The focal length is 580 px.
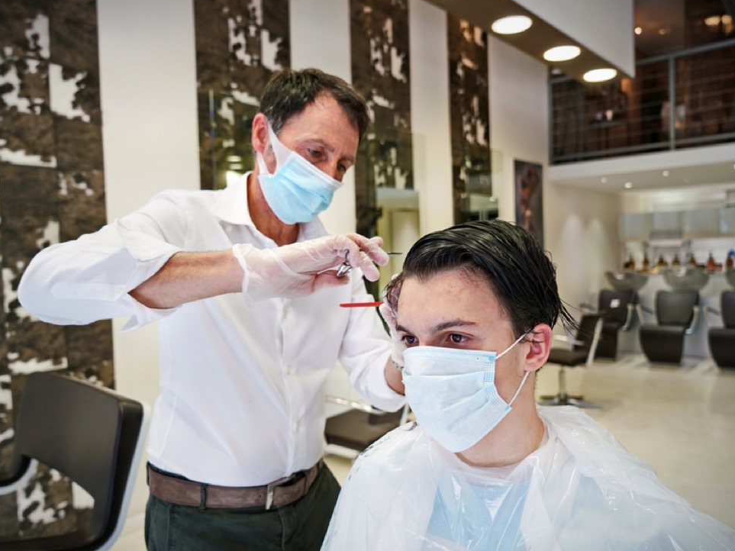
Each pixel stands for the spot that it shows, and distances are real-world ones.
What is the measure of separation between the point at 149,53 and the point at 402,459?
290 centimetres

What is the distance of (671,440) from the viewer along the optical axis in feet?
13.9

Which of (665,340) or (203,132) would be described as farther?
(665,340)

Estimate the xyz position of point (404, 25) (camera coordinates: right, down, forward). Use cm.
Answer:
(32, -221, 513)

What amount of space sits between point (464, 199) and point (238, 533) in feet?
15.8

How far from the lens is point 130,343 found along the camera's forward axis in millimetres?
3177

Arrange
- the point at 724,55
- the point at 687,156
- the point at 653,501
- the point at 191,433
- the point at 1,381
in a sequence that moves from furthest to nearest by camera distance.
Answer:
the point at 724,55
the point at 687,156
the point at 1,381
the point at 191,433
the point at 653,501

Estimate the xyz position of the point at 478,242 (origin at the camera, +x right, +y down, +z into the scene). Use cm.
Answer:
(23, -7, 117)

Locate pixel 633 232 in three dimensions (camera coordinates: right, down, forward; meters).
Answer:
(4.03, -0.65, 8.77)

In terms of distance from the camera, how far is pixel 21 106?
2.74 m

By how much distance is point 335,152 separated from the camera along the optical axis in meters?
1.39

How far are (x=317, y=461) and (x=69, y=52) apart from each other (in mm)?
2555

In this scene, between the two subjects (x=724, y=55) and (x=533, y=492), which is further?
(x=724, y=55)

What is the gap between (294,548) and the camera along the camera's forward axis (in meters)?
1.31

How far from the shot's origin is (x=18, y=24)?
2.73 meters

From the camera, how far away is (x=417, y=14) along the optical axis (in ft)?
17.4

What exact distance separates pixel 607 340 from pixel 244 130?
5.36 m

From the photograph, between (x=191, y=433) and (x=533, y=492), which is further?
(x=191, y=433)

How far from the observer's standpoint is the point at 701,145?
718 cm

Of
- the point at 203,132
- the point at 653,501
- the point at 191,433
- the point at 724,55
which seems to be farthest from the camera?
the point at 724,55

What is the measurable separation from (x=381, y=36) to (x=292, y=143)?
12.8ft

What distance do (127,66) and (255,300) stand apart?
8.56ft

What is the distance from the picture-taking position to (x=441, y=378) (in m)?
1.12
